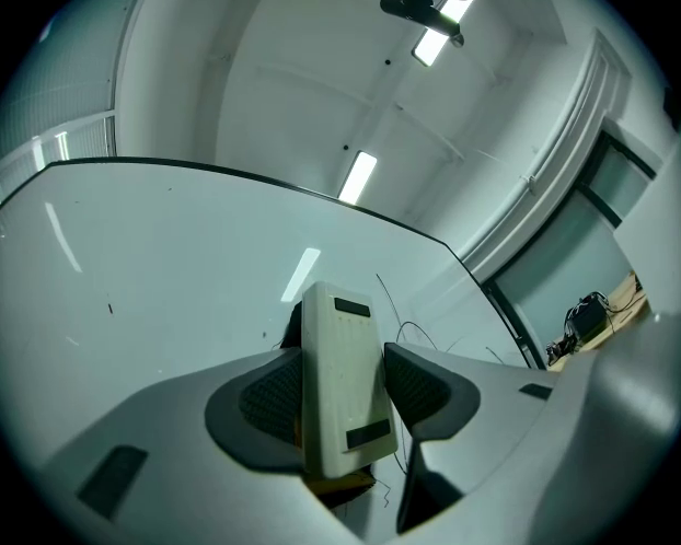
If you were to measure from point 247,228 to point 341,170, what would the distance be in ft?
6.605

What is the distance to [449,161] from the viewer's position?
1.814 m

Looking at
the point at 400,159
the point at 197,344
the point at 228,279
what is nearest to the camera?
the point at 197,344

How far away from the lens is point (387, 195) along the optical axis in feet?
7.084

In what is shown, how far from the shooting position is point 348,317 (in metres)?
0.099

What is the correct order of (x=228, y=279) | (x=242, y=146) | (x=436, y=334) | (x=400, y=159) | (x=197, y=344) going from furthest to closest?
1. (x=400, y=159)
2. (x=242, y=146)
3. (x=436, y=334)
4. (x=228, y=279)
5. (x=197, y=344)

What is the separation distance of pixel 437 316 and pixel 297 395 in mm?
233

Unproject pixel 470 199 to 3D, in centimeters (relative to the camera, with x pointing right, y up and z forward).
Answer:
(165.2, 91.6, 167.9)

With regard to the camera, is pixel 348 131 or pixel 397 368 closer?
pixel 397 368

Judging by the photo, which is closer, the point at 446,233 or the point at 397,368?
the point at 397,368

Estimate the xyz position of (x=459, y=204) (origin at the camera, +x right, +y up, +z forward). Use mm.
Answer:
(1580, 901, 1823)

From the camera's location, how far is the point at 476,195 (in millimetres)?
1593

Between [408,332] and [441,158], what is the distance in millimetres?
2632

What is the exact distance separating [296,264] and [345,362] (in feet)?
0.364

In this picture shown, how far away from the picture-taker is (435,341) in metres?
0.189

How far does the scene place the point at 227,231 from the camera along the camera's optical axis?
0.479 feet

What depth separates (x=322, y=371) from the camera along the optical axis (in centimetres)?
7.6

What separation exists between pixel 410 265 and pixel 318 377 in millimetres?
276

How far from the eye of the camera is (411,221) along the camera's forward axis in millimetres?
2517

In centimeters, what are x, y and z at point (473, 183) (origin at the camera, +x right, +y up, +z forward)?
(169.9, 112.6, 160.9)

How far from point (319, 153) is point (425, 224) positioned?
1802 millimetres

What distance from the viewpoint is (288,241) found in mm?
182

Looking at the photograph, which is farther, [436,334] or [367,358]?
[436,334]
